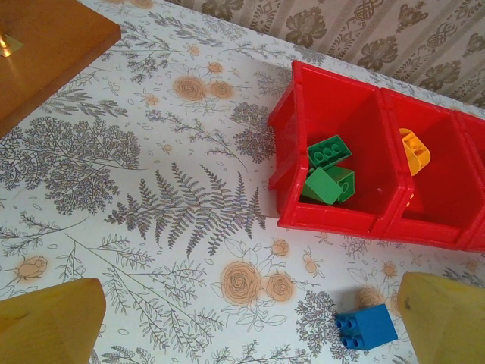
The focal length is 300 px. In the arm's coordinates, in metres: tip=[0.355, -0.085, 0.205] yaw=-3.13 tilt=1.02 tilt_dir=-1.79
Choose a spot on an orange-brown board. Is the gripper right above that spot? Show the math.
Orange-brown board: pixel (46, 46)
Where the gripper would land: (175, 329)
Gap right in the picture ≈ -0.168 m
Gap up in the picture ≈ 0.266 m
Picture right, in the arm's axes = (cos(yaw), sin(yaw)) = (cos(-3.13), sin(-3.13)) = (-1.000, -0.012)
Picture up, in the arm's axes = (-sin(yaw), cos(yaw)) = (0.012, -1.000)
Move = gap right · picture right + gap up · picture up = -0.168 · (-1.000, -0.012) + 0.266 · (0.012, -1.000) = (0.171, -0.264) m
Goal = tip + move = (0.355, -0.085) + (0.171, -0.264) = (0.526, -0.349) m
Length of the move = √(0.171² + (-0.264)²) = 0.315 m
Lined up (within 0.02 m)? 0.315 ≥ 0.02, so no
